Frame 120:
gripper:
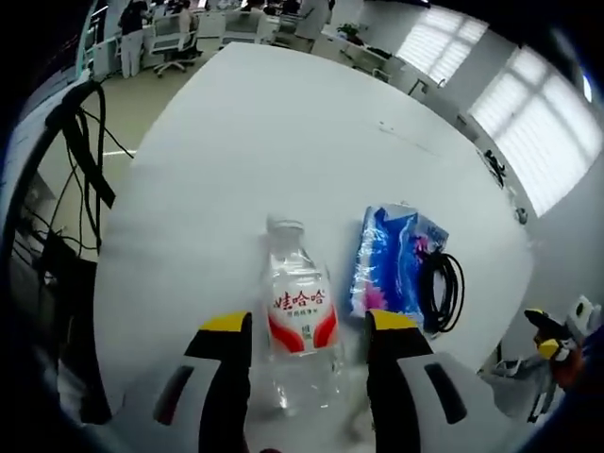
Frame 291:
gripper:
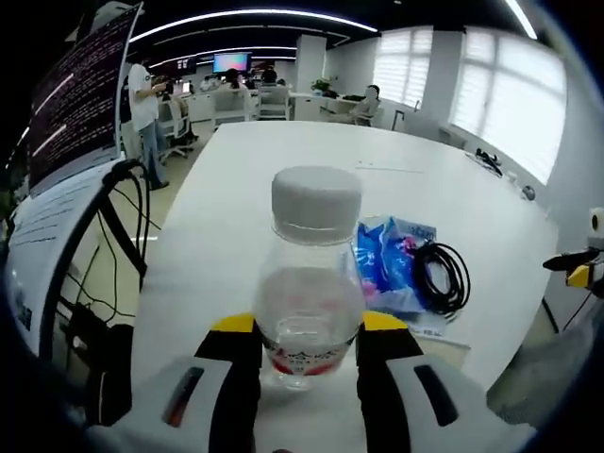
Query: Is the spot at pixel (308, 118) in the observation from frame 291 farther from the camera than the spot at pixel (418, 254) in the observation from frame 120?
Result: Yes
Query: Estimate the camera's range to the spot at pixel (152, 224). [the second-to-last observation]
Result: 16.1 cm
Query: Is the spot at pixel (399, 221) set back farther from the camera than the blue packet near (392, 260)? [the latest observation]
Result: Yes
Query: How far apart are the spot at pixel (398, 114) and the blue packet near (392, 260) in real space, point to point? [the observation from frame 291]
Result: 349.7 cm
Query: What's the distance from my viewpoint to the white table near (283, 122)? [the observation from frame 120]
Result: 30.4 cm
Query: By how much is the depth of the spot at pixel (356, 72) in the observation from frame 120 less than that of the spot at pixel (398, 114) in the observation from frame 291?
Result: 208.6 cm
